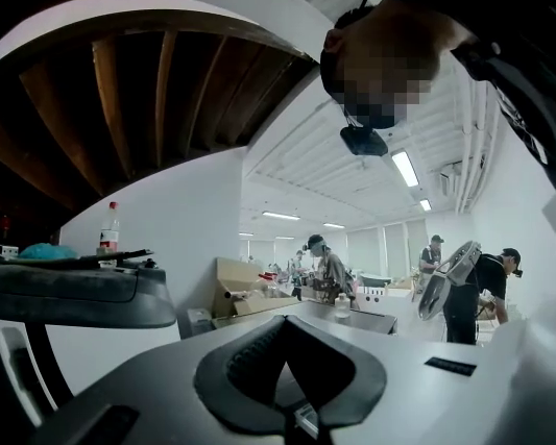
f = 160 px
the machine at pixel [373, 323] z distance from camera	1.5 ft
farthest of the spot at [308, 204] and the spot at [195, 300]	The spot at [308, 204]
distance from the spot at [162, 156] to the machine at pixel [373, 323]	6.0 ft
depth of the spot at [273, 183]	9.6 ft
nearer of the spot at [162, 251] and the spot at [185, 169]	The spot at [162, 251]
